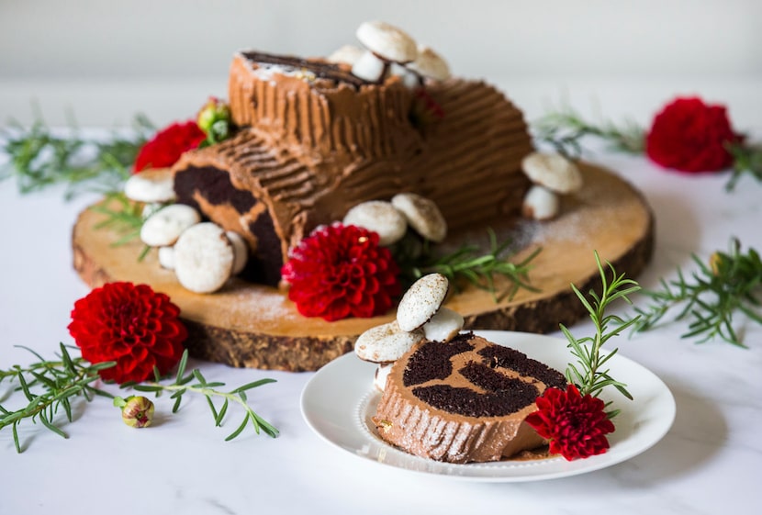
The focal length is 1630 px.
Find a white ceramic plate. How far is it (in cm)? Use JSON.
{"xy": [359, 399], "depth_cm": 84.6}
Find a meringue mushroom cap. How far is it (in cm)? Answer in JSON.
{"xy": [386, 342], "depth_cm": 85.1}
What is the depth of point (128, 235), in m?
1.059
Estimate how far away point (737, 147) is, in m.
1.271
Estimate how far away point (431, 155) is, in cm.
105.6
